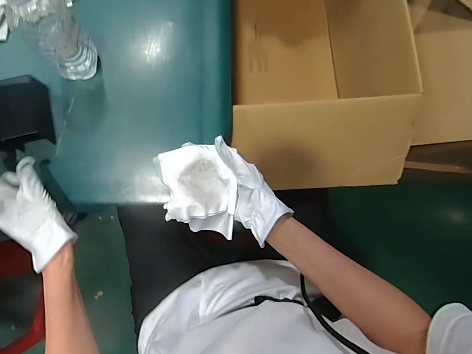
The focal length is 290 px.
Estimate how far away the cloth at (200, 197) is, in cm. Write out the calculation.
Opposite edges: (196, 144), (196, 232)
True span ~ 13.2 cm
Span in the image = 232 - 144 = 88 px
Depth = focal length * true span / span in the image = 290 * 13.2 / 88 = 43.5 cm
